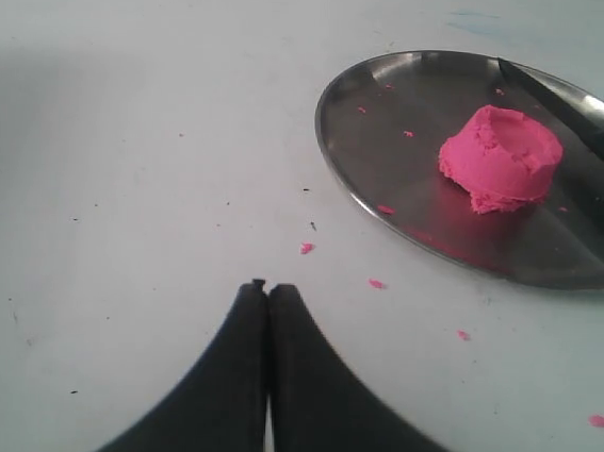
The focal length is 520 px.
> Is the pink dough at column 503, row 156 more than 30 millimetres wide, edge to edge? (Y/N)
Y
> Tell me: the black knife at column 561, row 105 or the pink dough at column 503, row 156, which is nearer the camera?
pink dough
> For this image, determine the depth of the round steel plate at column 380, row 132. Measure in millimeters. Just the number.
400
